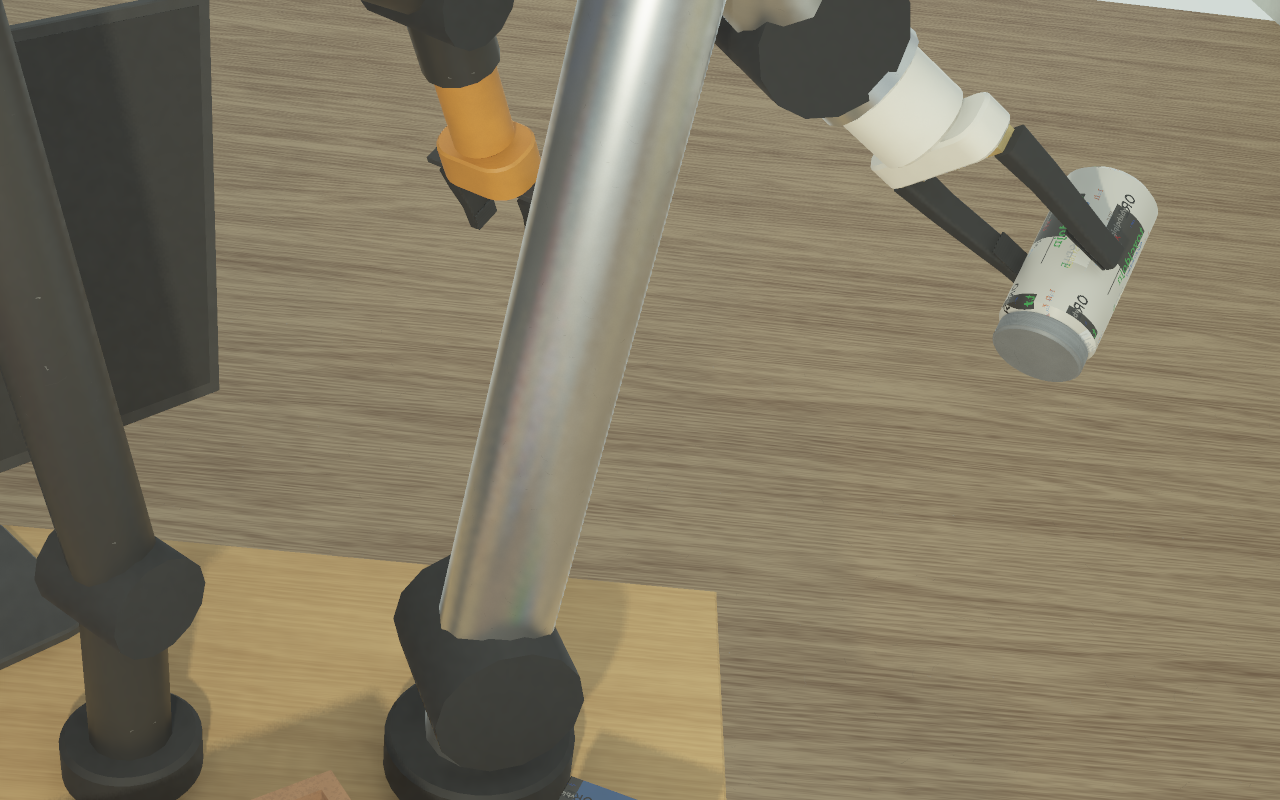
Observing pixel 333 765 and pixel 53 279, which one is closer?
pixel 53 279

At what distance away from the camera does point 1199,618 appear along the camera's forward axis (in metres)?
2.66

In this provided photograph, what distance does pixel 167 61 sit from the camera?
47.05 inches

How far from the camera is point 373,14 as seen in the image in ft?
14.40

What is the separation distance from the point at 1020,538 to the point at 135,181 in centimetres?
189.0

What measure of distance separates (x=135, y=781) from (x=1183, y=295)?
9.579 ft

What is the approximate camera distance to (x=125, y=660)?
108.5 cm

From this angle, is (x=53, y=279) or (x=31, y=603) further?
(x=31, y=603)

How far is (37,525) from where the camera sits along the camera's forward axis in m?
2.52

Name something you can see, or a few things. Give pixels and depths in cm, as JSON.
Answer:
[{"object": "jar", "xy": [1070, 284], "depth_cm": 111.5}]

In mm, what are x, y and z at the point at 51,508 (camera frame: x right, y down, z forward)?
(-354, 65, 1009)

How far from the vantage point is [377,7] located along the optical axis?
1.10m

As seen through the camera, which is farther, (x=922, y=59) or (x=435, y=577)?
(x=435, y=577)

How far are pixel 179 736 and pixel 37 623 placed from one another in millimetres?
189

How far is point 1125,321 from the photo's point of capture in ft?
11.34

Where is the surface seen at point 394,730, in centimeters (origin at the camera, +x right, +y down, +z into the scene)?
(-17.3, 23.3, 118.5)

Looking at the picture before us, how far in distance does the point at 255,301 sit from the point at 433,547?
788mm

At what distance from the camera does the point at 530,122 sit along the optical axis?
3.94 m
